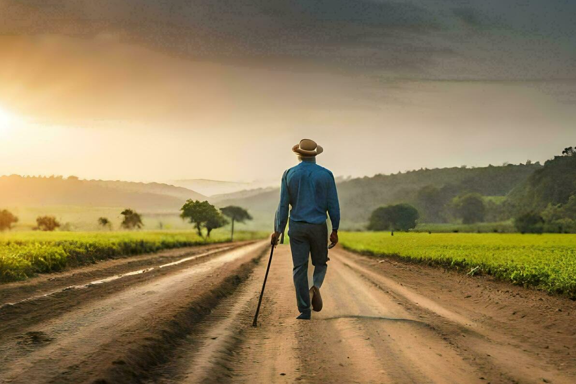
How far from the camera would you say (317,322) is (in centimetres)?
785

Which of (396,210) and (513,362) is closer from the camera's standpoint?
(513,362)

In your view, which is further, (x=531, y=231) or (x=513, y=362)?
(x=531, y=231)

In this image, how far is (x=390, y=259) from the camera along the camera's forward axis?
26773 millimetres

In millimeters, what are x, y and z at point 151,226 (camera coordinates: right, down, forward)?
(-11345, 2911, 40801)

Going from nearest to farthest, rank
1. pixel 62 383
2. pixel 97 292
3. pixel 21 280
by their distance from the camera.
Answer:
pixel 62 383 < pixel 97 292 < pixel 21 280

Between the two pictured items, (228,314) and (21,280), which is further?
(21,280)

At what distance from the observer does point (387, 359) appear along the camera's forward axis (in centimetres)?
553

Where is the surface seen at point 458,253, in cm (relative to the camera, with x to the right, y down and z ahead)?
(690, 248, 1973)

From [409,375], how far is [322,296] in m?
5.93

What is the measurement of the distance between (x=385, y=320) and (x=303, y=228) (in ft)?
6.55

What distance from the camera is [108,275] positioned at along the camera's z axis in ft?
51.3

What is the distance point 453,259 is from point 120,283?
1164 centimetres

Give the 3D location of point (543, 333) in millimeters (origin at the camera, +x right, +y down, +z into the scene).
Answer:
(4034, 2238, 7682)

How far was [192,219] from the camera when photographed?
25.0 m

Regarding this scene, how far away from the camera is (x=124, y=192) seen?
38.3 metres

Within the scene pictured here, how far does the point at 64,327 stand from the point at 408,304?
21.1ft

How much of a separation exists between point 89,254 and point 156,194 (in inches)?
185

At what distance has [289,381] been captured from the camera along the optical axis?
188 inches

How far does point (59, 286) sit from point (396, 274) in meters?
11.2

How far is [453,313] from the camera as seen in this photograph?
9.22 meters

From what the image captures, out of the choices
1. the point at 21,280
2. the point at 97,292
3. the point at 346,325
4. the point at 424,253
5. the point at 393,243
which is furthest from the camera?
the point at 393,243

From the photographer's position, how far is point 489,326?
26.9 feet
